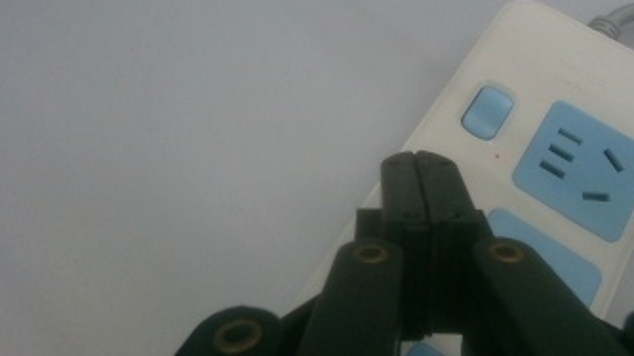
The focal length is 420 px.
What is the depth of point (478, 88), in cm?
13.4
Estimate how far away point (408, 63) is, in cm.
17.0
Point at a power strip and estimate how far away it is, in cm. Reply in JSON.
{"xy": [556, 166], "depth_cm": 12.3}
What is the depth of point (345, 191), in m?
0.150
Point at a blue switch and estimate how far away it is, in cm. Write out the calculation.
Location: (488, 111)
Edges: (472, 103), (503, 122)
Span in the image = √((503 - 472)² + (122 - 103)²) = 36 px
Actual span ≈ 1.1 cm
Distance = focal length × actual span / span in the image = 420 × 1.1 / 36 = 12.8 cm
